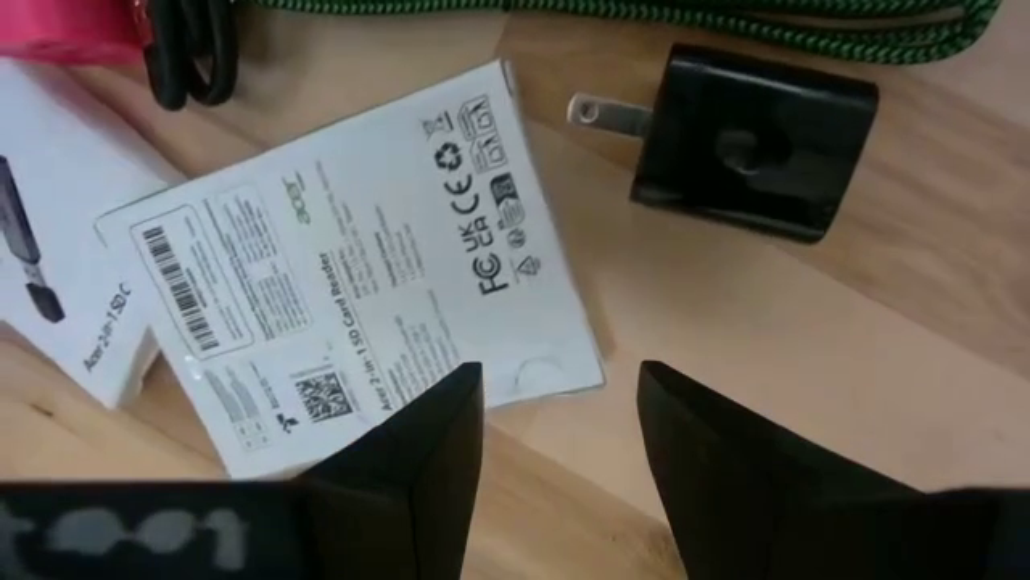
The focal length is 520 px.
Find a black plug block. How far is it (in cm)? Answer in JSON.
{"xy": [757, 126], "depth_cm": 9.7}
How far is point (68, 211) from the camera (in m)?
0.159
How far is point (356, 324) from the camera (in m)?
0.138
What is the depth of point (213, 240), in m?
0.136
